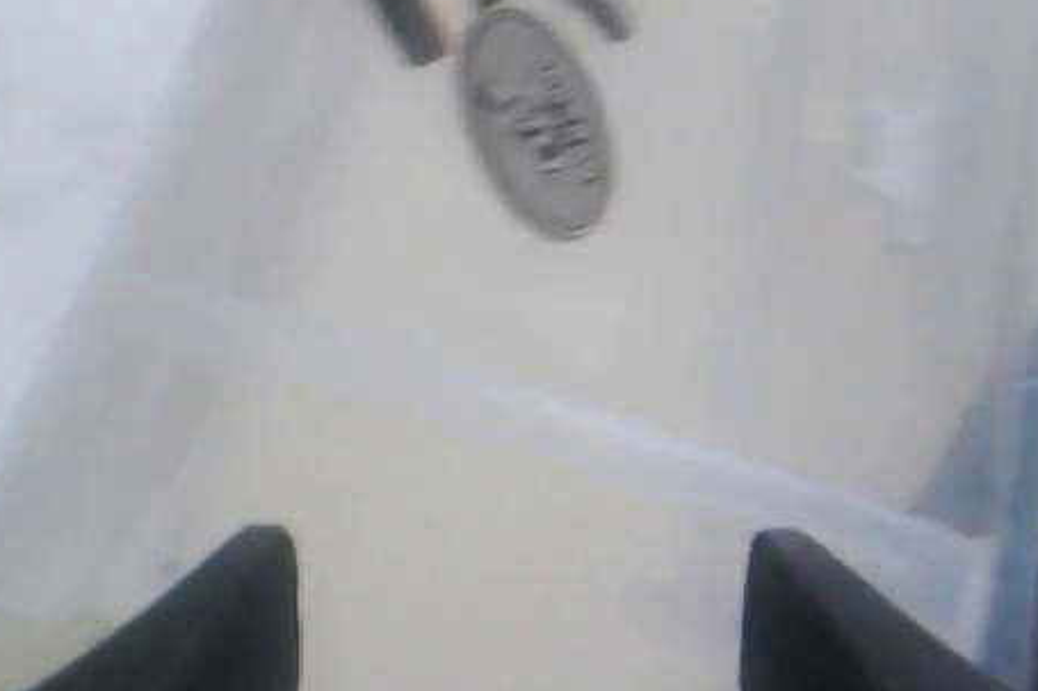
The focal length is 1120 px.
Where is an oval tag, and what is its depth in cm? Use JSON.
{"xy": [537, 119], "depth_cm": 35.1}
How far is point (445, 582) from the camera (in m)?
0.317
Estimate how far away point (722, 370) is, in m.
0.350
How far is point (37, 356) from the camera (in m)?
0.302
